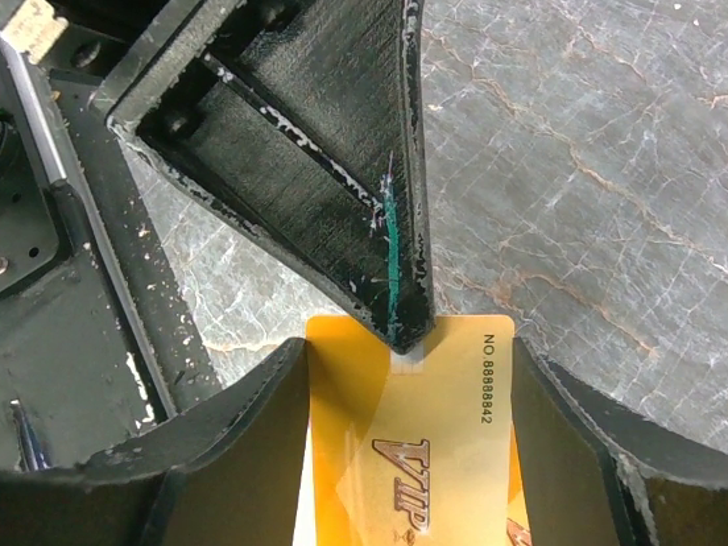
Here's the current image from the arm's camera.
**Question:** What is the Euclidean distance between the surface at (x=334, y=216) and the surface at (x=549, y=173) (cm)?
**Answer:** Just about 16.7 centimetres.

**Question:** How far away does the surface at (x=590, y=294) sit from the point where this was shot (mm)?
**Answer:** About 241 millimetres.

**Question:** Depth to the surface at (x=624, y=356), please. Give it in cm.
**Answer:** 22.9 centimetres.

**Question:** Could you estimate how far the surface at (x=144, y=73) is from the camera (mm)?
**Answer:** 111 millimetres from the camera.

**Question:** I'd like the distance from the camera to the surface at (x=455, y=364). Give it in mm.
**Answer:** Looks like 143 millimetres.

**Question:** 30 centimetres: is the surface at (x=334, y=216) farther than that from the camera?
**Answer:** No

